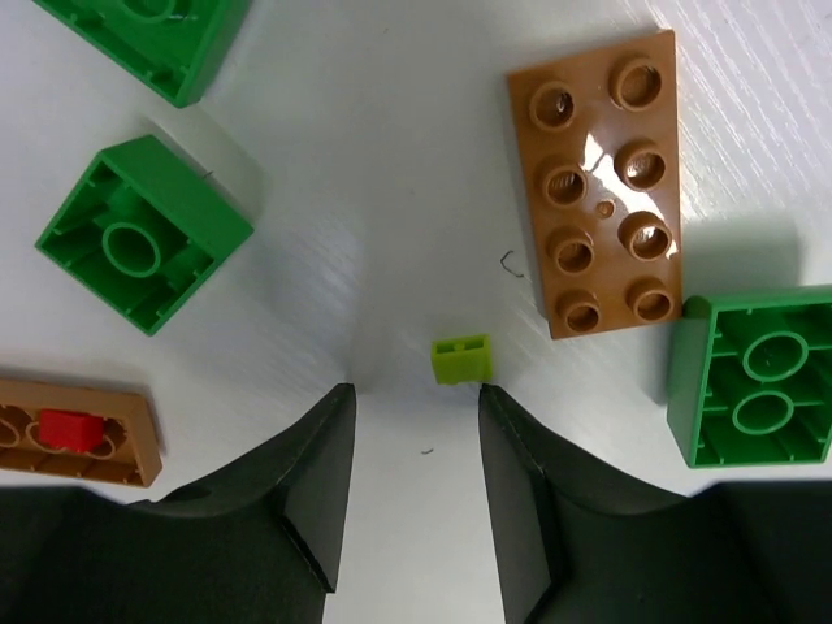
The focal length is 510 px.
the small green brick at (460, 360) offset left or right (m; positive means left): -0.012
